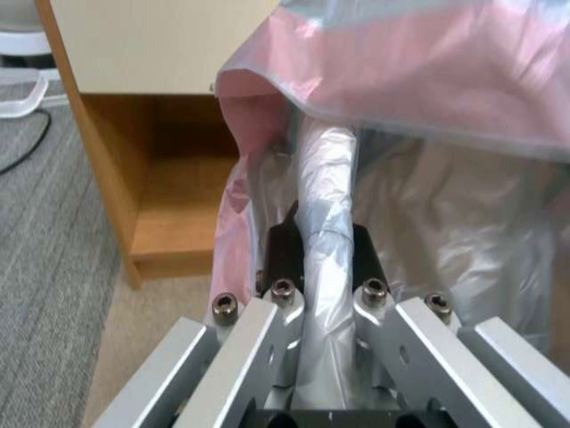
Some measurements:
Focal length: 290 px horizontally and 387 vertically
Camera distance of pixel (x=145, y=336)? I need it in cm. Approximately 45.1 cm
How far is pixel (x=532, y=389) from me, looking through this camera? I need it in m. Approximately 0.066 m
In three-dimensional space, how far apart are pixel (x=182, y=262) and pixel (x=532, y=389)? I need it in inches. Approximately 19.1 in
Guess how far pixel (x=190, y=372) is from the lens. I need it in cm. Approximately 7.9 cm
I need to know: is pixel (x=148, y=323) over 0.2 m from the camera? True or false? True
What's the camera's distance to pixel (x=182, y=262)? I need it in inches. Approximately 19.4 in
